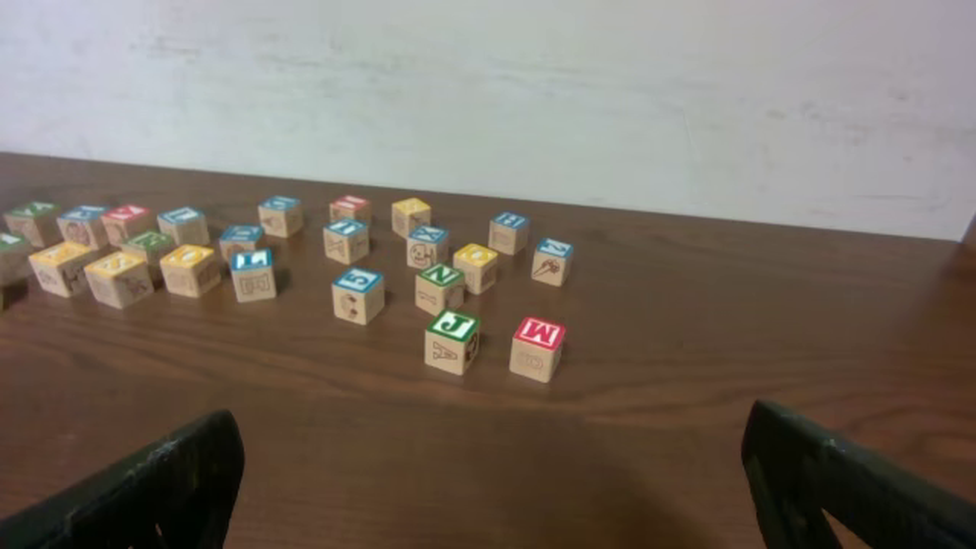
State the lateral offset of the yellow block at [476, 253] with respect to the gripper tips.
Answer: Left: 0.008 m
would 0.1 m of forward travel leave the gripper short of the yellow block at [476, 253]
Answer: Yes
